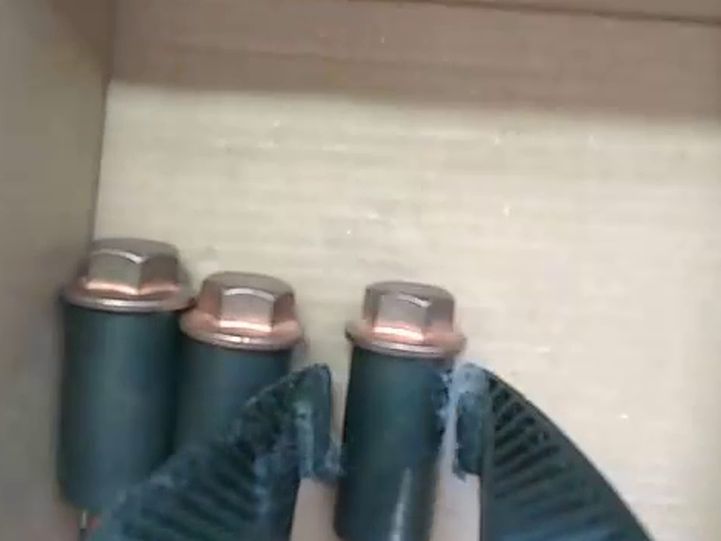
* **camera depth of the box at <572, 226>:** 0.130 meters
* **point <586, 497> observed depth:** 0.092 meters
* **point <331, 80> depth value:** 0.128 meters
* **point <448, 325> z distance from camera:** 0.117 meters
